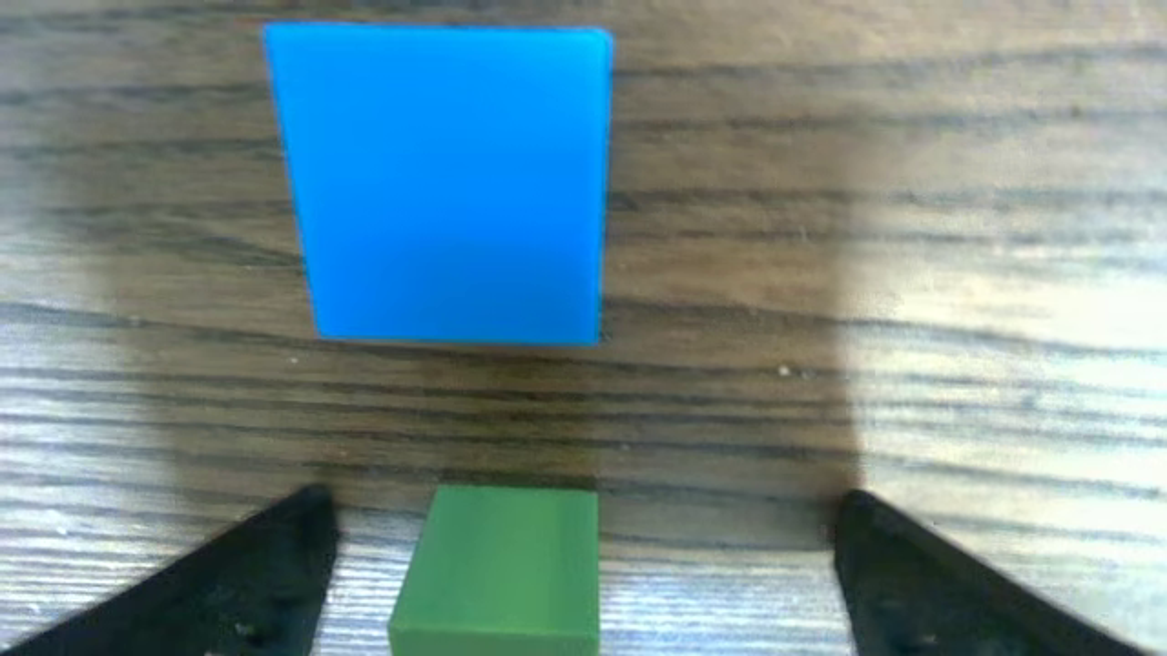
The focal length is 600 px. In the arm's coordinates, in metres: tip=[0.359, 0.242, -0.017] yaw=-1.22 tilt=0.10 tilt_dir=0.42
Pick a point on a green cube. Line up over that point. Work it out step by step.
Green cube: pixel (493, 565)
Where the gripper would land: (582, 517)
Error right in the image ≈ -0.012 m
Error up in the image ≈ 0.006 m, after correcting for the viewing angle (in raw pixels, the point is below the landing spot)
Image right, in the arm's axes = (cos(yaw), sin(yaw)) = (cos(-1.22), sin(-1.22)) = (0.344, -0.939)
Image up, in the arm's axes = (-sin(yaw), cos(yaw)) = (0.939, 0.344)
Move = error right × image right + error up × image up = -0.012 × (0.344, -0.939) + 0.006 × (0.939, 0.344) = (0.002, 0.013) m
Target = tip + move = (0.359, 0.242) + (0.002, 0.013) = (0.361, 0.255) m
Length of the move = √(0.002² + 0.013²) = 0.013 m
Lined up to begin with (within 0.02 m)? 0.013 < 0.02, so yes
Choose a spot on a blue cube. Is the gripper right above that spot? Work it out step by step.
Blue cube: pixel (438, 183)
Where the gripper would land: (582, 517)
Error right in the image ≈ -0.013 m
Error up in the image ≈ 0.059 m
Image right, in the arm's axes = (cos(yaw), sin(yaw)) = (cos(-1.22), sin(-1.22)) = (0.344, -0.939)
Image up, in the arm's axes = (-sin(yaw), cos(yaw)) = (0.939, 0.344)
Move = error right × image right + error up × image up = -0.013 × (0.344, -0.939) + 0.059 × (0.939, 0.344) = (0.051, 0.033) m
Target = tip + move = (0.359, 0.242) + (0.051, 0.033) = (0.410, 0.275) m
Length of the move = √(0.051² + 0.033²) = 0.061 m
Lined up (within 0.02 m)? 0.061 ≥ 0.02, so no
